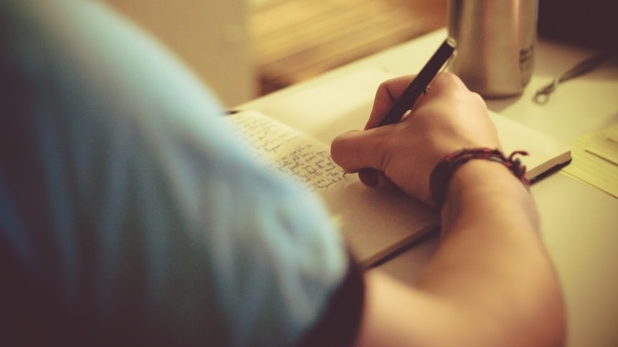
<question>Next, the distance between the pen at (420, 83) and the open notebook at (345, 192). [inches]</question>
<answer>approx. 3.7 inches</answer>
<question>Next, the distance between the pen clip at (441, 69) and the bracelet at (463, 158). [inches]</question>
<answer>approx. 5.2 inches</answer>
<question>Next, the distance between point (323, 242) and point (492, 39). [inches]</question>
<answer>approx. 15.2 inches</answer>
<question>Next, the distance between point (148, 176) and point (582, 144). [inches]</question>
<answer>approx. 16.3 inches</answer>
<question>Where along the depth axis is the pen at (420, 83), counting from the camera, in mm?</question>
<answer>approx. 697 millimeters</answer>
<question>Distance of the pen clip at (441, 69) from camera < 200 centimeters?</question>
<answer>yes</answer>
